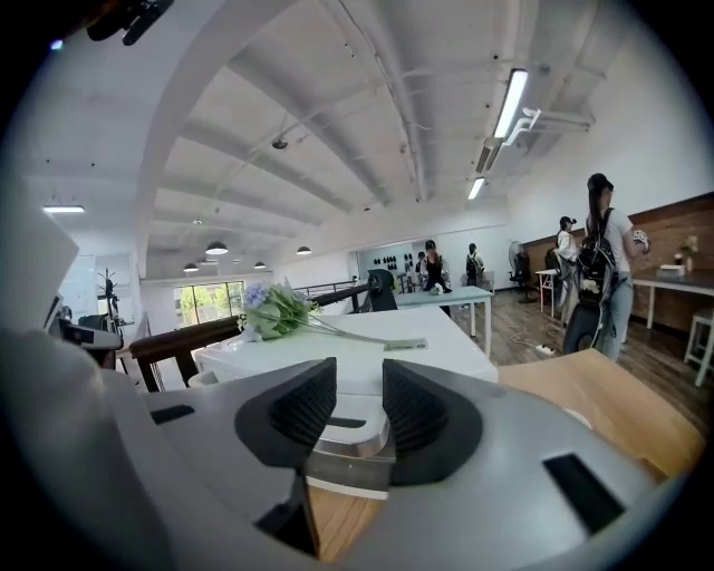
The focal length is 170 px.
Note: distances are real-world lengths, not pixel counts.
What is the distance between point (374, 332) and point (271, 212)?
596.4 centimetres

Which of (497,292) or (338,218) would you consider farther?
(338,218)

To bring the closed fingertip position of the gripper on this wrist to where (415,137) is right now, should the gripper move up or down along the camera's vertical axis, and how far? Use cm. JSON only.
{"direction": "up", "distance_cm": 260.6}

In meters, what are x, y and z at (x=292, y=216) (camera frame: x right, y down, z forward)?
(-2.435, -2.286, 5.659)

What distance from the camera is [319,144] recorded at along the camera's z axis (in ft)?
8.22

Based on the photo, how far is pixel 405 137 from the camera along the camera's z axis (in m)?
2.37

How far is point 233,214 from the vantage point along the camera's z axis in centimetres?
454.7

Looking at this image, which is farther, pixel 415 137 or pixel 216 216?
pixel 216 216

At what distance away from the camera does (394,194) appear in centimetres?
534.1

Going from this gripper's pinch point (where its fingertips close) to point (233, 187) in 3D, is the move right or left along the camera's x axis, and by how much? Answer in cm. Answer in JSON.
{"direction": "left", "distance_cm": 322.8}

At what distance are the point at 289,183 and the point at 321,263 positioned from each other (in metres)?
3.29

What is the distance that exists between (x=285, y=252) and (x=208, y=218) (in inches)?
128.44

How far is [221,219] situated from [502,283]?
9559 mm

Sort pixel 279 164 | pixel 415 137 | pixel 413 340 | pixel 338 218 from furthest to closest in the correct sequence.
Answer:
pixel 338 218, pixel 279 164, pixel 415 137, pixel 413 340

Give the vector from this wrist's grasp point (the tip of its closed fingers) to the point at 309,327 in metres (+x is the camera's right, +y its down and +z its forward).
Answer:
(-0.084, 0.032, 0.184)

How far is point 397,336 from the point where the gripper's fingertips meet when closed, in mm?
115

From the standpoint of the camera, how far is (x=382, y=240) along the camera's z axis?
585.3 centimetres

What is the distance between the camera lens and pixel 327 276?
252.70 inches

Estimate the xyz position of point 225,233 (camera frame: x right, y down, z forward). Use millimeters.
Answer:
(-5215, -1802, 5419)

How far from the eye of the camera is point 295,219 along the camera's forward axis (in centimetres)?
578.4

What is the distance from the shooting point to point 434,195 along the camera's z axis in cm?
514.8

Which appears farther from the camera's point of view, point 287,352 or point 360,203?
point 360,203

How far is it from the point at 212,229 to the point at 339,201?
4.85 metres

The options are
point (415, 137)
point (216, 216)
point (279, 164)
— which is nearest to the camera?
point (415, 137)

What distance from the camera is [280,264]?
22.719 ft

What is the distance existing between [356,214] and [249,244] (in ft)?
15.23

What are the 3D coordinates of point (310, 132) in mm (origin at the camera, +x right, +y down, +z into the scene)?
(-808, -2420, 2174)
